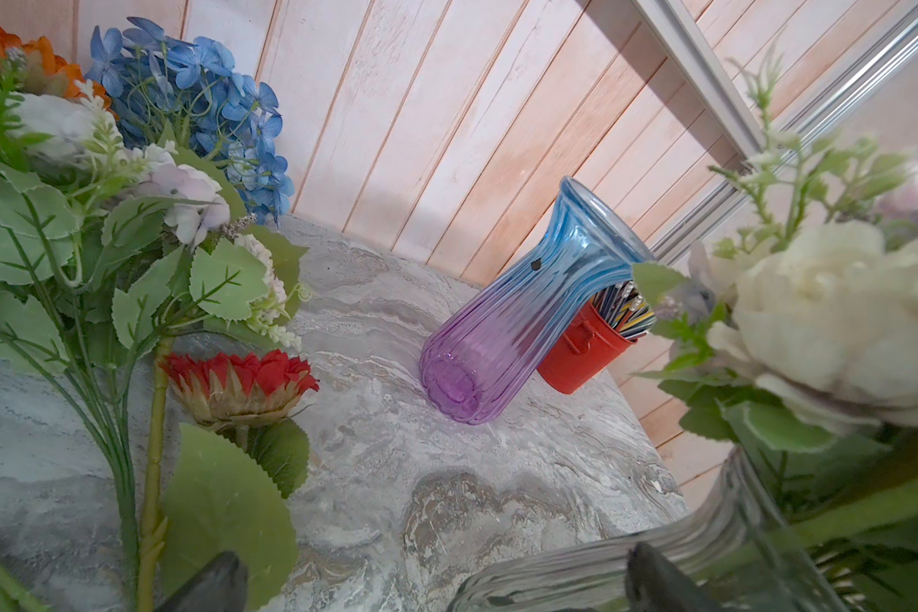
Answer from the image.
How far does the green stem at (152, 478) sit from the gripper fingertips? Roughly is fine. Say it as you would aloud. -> eighteen centimetres
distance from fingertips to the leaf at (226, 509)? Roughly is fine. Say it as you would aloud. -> sixteen centimetres
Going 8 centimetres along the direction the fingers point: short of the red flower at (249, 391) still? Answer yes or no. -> yes
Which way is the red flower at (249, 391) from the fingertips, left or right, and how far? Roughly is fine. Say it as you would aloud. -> ten centimetres left
